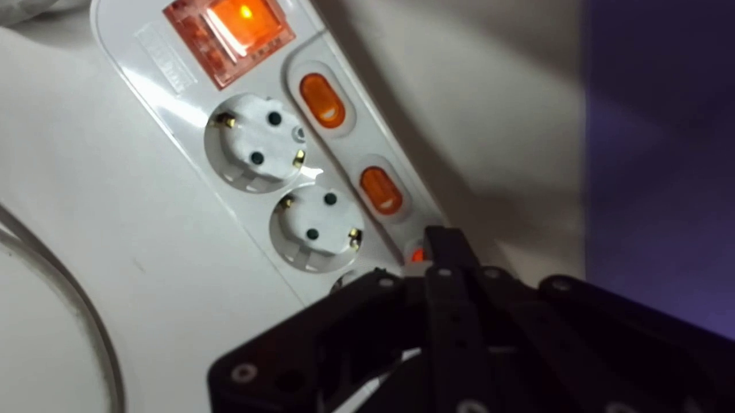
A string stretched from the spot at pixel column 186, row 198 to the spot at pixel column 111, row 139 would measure 44 mm.
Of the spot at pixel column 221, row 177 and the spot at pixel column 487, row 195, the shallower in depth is the spot at pixel column 221, row 177.
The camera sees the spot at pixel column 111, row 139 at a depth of 203 mm.
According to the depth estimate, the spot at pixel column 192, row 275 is 227 mm from the camera.
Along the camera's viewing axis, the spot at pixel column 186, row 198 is 213 mm out.
